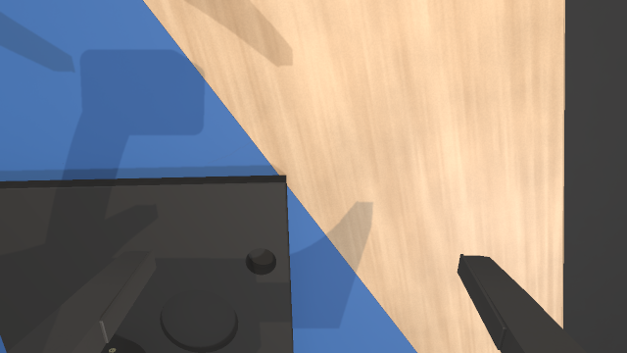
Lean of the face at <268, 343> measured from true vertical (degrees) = 90 degrees
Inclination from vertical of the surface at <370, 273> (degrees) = 90 degrees
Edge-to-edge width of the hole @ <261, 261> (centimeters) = 1.7 centimetres
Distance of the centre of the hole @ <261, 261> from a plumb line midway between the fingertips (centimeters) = 5.6 centimetres
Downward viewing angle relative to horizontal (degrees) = 70 degrees
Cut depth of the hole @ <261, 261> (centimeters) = 1.0 centimetres
